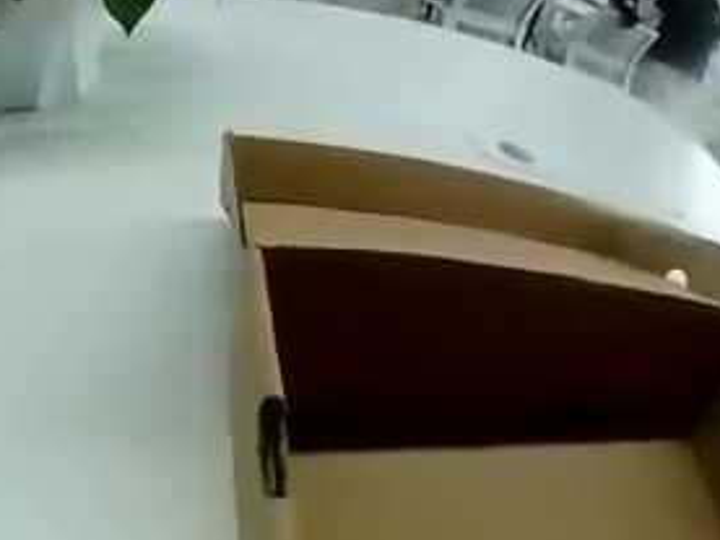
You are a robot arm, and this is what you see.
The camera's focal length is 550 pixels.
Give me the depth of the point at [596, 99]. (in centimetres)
Estimated at 93 cm.
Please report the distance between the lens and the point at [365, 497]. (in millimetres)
212 mm or so.
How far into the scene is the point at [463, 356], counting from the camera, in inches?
9 in.
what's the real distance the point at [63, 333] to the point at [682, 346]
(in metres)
Best guess: 0.32 m.
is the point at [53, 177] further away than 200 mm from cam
Yes.
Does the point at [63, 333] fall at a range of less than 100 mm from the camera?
No.
